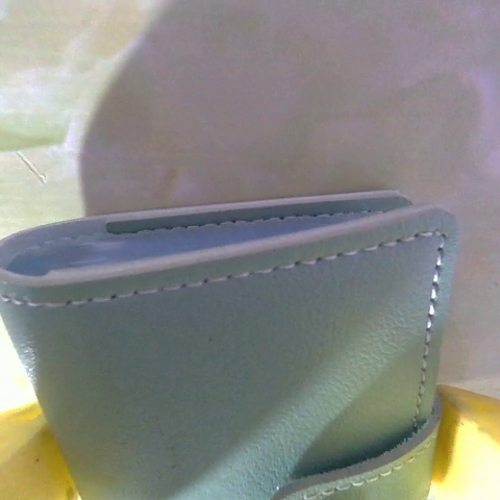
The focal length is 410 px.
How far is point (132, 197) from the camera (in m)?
0.08
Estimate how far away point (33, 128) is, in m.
0.07
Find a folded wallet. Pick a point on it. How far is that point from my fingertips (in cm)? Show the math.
Where the fingertips would meet: pixel (254, 409), depth ≈ 9.3 cm
Folded wallet: pixel (223, 354), depth ≈ 5.6 cm
Ahead = object depth - fingertip depth = 5.6 - 9.3 = -3.7 cm
Right of the fingertips ≈ -0.5 cm
Down from the fingertips ≈ -2.2 cm
Total distance = sqrt(ahead^2 + right^2 + down^2) = sqrt((-3.7)^2 + (-0.5)^2 + (-2.2)^2) = 4.3 cm
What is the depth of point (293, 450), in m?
0.06
